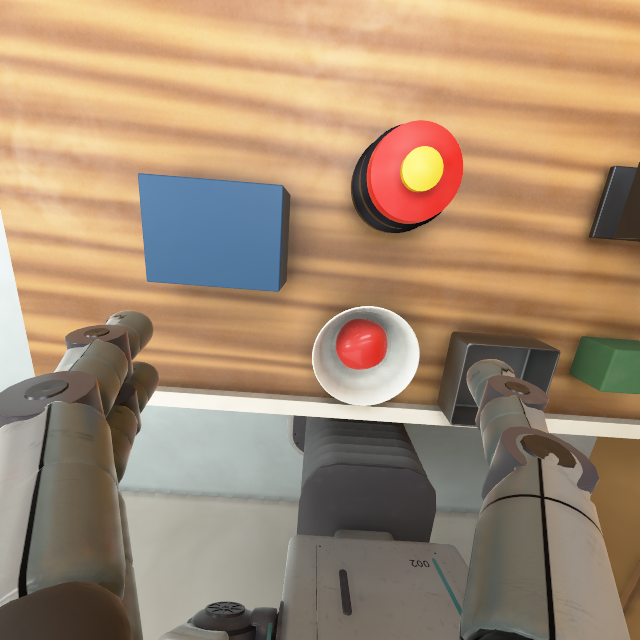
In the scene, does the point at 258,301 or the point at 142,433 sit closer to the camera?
the point at 258,301

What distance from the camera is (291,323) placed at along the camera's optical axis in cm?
45.4

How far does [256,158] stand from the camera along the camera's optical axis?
1.284 ft

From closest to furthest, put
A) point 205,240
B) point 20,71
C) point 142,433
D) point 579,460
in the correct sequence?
point 579,460, point 205,240, point 20,71, point 142,433

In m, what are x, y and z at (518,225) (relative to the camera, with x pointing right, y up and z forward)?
(0.276, 0.131, 0.413)

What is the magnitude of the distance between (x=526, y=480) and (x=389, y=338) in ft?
1.289

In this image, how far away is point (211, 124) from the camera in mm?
381

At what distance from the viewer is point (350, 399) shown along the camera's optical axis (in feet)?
1.441

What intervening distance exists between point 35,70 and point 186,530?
70.04 inches

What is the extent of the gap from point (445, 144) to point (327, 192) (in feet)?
0.512

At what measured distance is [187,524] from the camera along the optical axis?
1.507m

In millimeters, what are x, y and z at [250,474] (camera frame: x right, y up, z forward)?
(-382, -850, 1635)

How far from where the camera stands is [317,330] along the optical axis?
45.7cm

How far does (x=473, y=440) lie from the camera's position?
156.9 centimetres

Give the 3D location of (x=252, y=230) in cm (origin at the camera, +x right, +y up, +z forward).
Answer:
(-7.7, 10.2, 34.0)

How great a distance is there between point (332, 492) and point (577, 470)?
2.324 ft

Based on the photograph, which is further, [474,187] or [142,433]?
[142,433]

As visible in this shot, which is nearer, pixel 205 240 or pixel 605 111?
pixel 205 240

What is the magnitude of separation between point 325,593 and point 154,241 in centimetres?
57.7

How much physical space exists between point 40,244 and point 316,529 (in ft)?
2.533

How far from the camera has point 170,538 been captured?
4.704 ft

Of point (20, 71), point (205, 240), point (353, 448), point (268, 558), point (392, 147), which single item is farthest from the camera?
point (268, 558)

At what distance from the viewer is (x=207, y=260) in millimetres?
349
